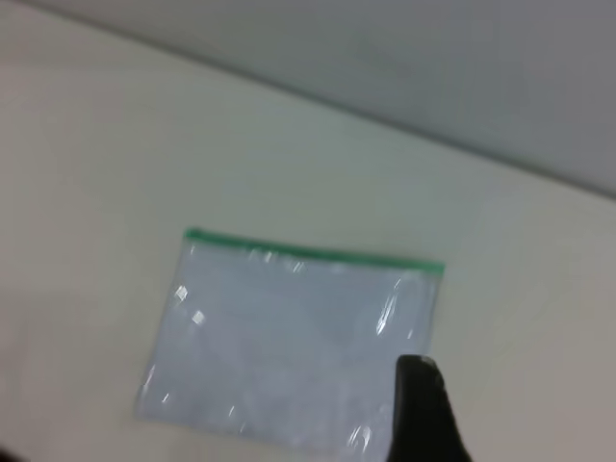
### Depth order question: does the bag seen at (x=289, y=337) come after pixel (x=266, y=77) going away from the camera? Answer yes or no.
no

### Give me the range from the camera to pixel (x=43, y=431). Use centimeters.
approximately 66.2 centimeters

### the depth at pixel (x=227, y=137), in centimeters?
approximately 77.7 centimeters

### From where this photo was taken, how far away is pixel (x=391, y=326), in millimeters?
approximately 661 millimeters

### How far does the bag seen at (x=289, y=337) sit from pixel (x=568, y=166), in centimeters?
approximately 38.8 centimeters

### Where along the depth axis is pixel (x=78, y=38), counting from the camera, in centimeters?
approximately 86.4 centimeters

